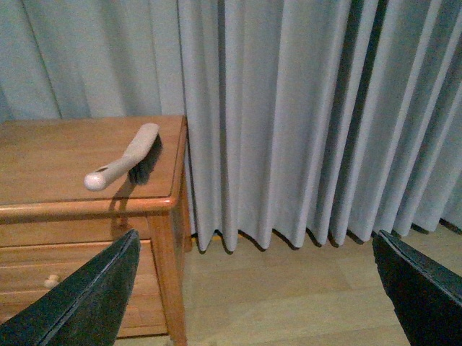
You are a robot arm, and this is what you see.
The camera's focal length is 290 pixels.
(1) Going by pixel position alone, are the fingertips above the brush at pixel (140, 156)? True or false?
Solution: false
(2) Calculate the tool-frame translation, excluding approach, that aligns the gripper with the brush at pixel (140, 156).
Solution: left by 15.8 cm; down by 13.8 cm
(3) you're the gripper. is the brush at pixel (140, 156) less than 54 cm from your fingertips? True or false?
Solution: true
